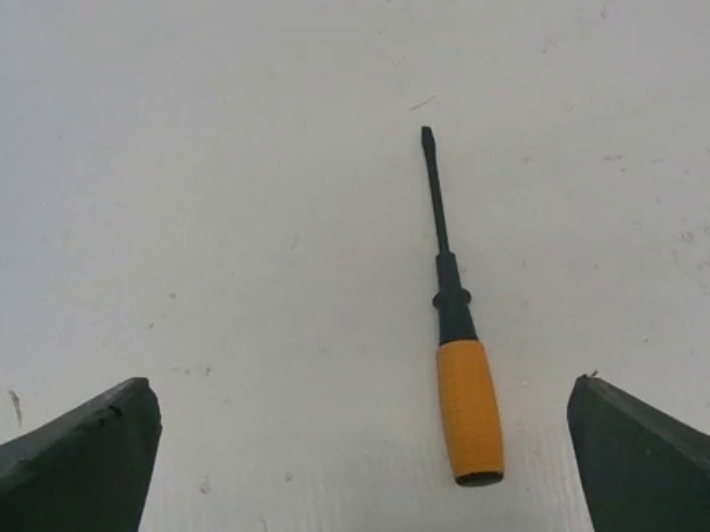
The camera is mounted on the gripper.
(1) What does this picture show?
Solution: A screwdriver with an orange and black handle lies on a scuffed, pale surface, with two dark gripper fingers at the lower corners of the view.
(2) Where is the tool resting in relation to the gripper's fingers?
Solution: The screwdriver is on the pale surface, with a gripper finger to either side of its handle.
(3) How much distance separates the camera from the spot at (x=549, y=508) in cm?
Solution: 26.1 cm
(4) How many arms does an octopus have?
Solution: An octopus has eight arms.
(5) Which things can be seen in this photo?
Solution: A screwdriver, a pale marked surface and two dark gripper fingers.
